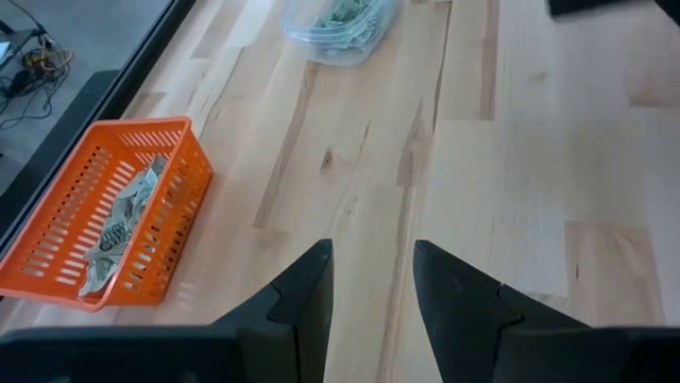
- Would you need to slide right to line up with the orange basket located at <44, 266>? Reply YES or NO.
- NO
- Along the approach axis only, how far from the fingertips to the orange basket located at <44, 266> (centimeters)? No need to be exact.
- 13 centimeters
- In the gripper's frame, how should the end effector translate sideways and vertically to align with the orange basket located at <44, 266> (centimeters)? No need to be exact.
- left 25 centimeters; down 9 centimeters
